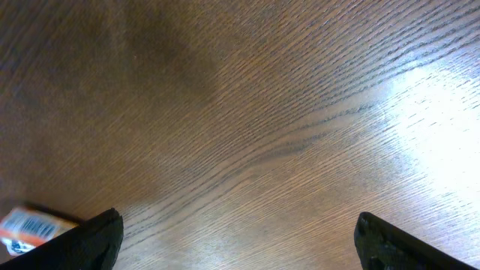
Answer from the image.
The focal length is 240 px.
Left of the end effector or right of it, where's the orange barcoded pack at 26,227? left
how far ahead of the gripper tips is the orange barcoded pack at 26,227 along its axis 96 mm
